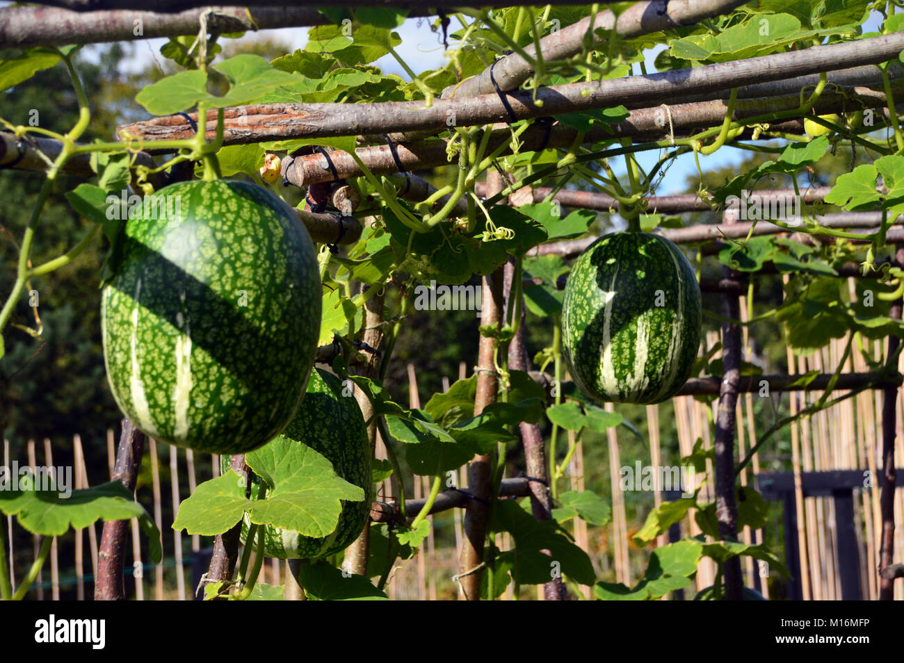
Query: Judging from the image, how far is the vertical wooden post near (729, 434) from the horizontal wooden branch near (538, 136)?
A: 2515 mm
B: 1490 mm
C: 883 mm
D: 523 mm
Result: C
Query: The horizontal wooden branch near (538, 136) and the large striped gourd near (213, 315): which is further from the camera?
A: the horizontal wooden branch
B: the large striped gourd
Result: A
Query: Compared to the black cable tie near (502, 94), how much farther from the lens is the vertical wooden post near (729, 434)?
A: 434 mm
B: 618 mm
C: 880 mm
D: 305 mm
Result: C
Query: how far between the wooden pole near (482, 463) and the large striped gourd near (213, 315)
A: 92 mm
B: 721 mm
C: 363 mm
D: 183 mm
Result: B
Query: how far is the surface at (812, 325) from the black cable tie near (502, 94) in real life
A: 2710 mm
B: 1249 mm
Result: B
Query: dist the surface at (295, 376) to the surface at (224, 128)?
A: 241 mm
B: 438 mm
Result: A
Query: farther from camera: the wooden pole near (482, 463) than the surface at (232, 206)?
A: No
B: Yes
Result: B
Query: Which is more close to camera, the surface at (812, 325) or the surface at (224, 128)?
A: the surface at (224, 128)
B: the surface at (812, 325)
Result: A
